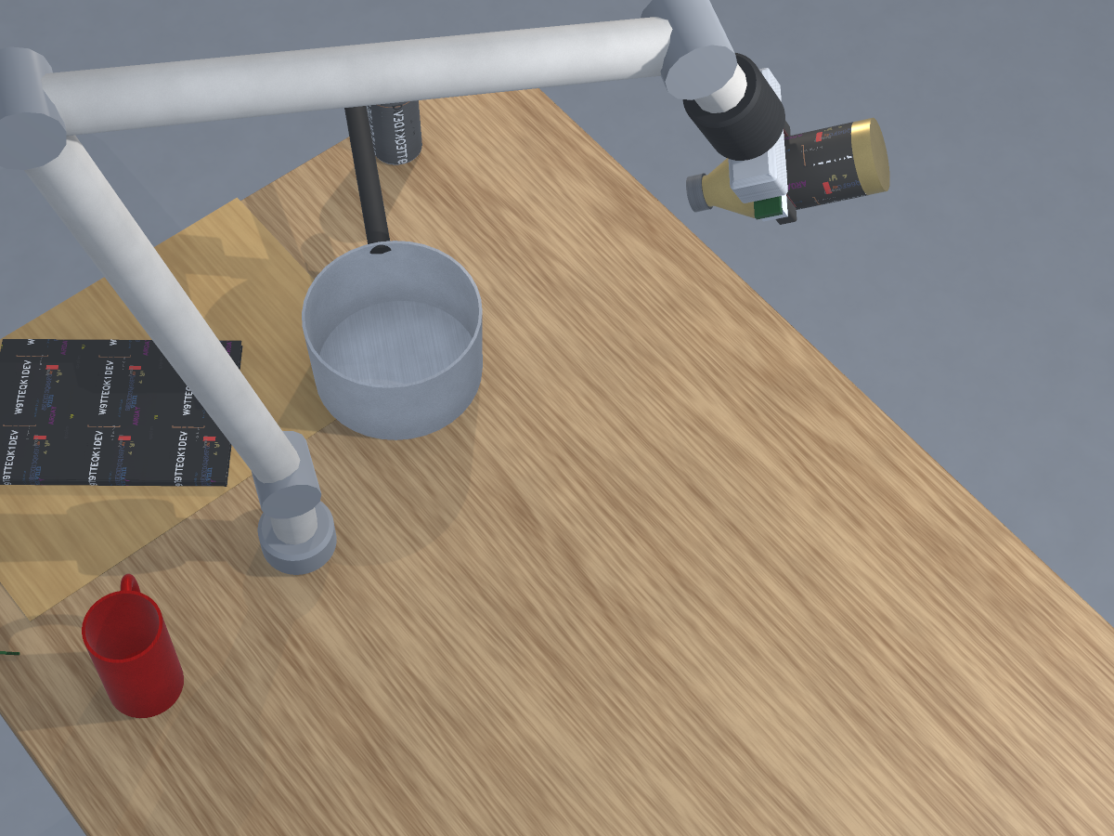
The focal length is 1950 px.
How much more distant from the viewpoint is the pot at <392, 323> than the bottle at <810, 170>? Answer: 0.41 m
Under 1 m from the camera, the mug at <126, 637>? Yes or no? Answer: No
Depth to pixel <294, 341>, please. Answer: 1.93 m
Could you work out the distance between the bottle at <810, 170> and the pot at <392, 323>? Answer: 0.56 m
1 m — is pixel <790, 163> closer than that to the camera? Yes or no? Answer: No
